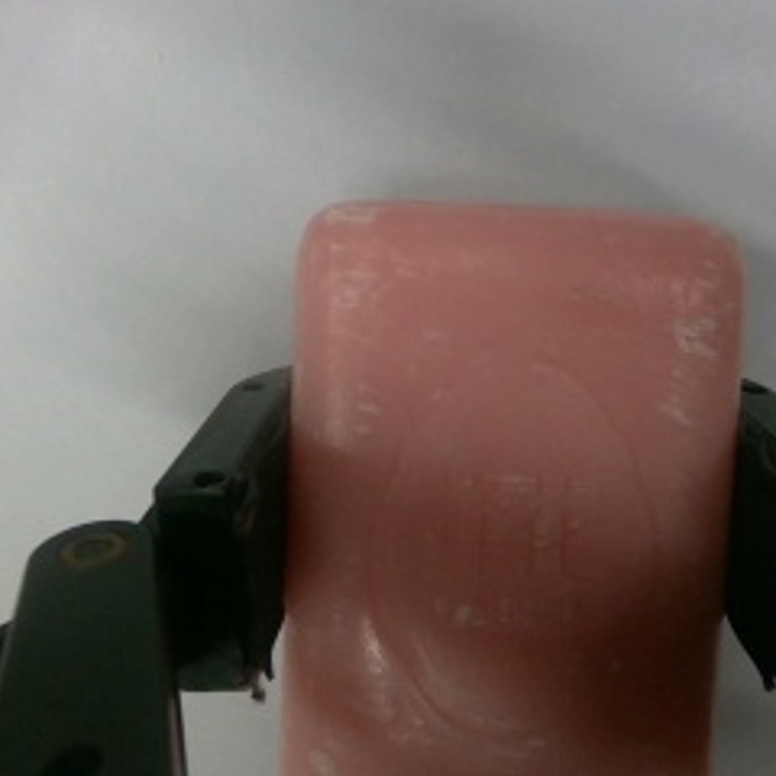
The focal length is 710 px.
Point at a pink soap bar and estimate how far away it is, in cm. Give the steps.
Position in the image: (515, 405)
Endpoints: (293, 487), (726, 501)
Span in pixels = sqrt((726 - 293)^2 + (501 - 487)^2) = 433 px
Real span ≈ 4.5 cm
Distance from the camera = focal length * real span / span in pixels = 710 * 4.5 / 433 = 7.4 cm
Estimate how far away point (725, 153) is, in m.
0.12
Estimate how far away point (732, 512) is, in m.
0.08
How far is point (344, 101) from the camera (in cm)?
11.5
